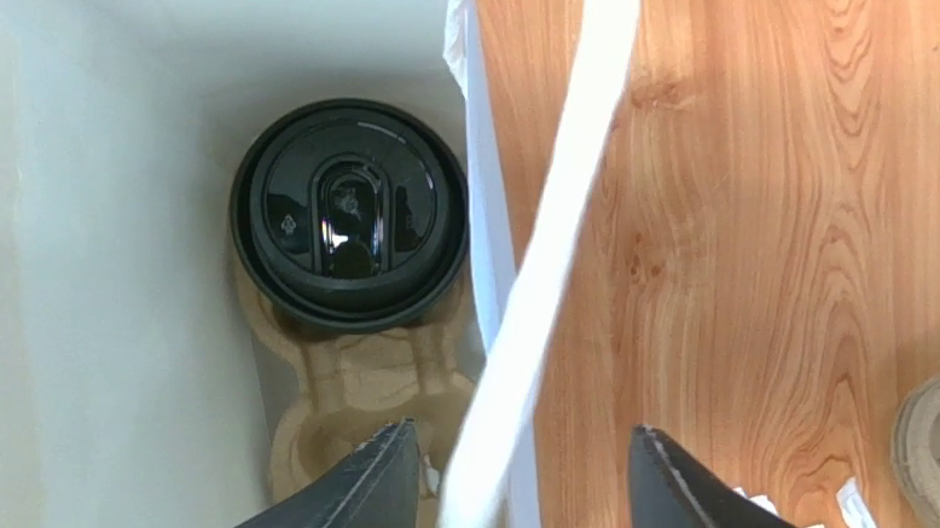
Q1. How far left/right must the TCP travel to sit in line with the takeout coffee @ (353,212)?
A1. Left by 0.066 m

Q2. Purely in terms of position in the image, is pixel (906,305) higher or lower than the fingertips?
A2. Higher

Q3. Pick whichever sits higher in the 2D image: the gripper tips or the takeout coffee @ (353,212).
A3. The takeout coffee @ (353,212)

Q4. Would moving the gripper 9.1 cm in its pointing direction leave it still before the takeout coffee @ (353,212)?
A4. Yes

